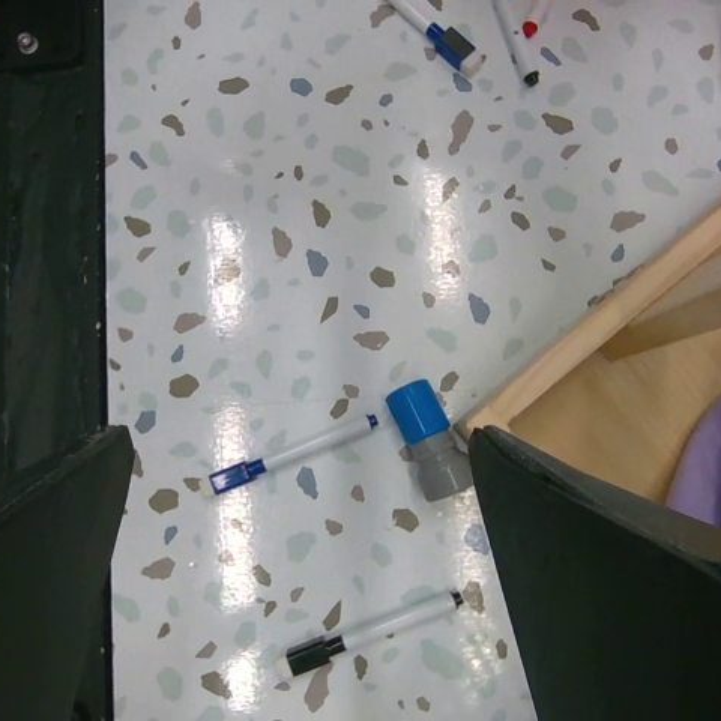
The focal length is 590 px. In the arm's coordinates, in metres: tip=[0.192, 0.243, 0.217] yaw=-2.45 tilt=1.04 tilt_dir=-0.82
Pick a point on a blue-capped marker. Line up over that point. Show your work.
Blue-capped marker: at (239, 473)
Going straight down, the gripper lands at: (335, 456)
Gap right in the picture ≈ -0.056 m
Gap up in the picture ≈ -0.010 m
Picture right, in the arm's axes = (cos(yaw), sin(yaw)) = (cos(-2.45), sin(-2.45)) = (-0.770, -0.638)
Picture up, in the arm's axes = (-sin(yaw), cos(yaw)) = (0.638, -0.770)
Move = gap right × picture right + gap up × picture up = -0.056 × (-0.770, -0.638) + (-0.010) × (0.638, -0.770) = (0.037, 0.043) m
Goal = tip + move = (0.192, 0.243) + (0.037, 0.043) = (0.229, 0.286) m
Length of the move = √(0.037² + 0.043²) = 0.057 m
Already lined up (within 0.02 m)? 0.057 ≥ 0.02, so no
